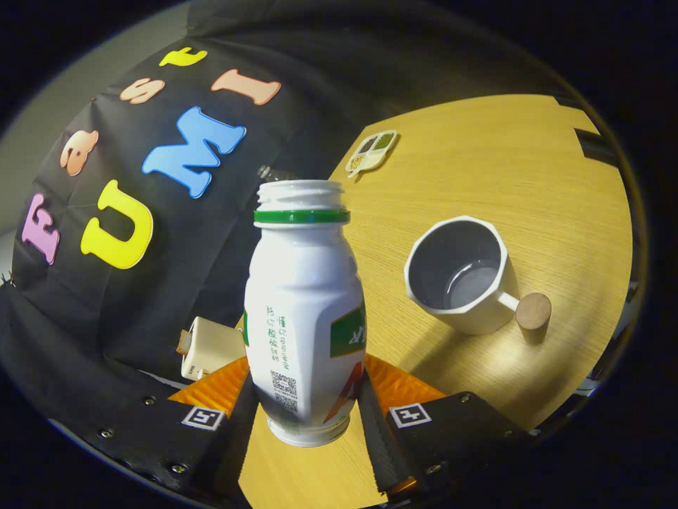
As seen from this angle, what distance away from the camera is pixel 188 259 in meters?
0.65

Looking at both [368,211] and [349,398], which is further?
[368,211]

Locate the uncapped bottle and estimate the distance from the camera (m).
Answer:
[304,311], 0.077 m

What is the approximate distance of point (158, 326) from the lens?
608 mm

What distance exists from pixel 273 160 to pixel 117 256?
2.276 ft

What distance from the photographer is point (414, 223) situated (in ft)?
1.05

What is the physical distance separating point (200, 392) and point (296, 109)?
1007mm

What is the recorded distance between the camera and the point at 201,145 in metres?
0.63

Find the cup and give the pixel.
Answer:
[460,276]

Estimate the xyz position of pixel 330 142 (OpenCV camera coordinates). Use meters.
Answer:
(-0.022, -0.510, 0.821)

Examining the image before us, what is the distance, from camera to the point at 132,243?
0.55 meters

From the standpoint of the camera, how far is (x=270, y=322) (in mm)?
79

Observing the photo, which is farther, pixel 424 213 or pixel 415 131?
pixel 415 131

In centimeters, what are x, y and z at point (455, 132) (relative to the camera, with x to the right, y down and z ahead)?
(23.6, -27.0, 34.7)

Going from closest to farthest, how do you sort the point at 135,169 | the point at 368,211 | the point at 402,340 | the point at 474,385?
1. the point at 474,385
2. the point at 402,340
3. the point at 368,211
4. the point at 135,169

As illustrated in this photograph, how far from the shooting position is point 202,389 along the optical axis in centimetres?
7.8

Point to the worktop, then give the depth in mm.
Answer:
[487,162], 257 mm

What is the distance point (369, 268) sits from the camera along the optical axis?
33.6 cm

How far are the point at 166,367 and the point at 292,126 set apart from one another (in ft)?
3.96

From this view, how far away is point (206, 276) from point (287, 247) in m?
0.74
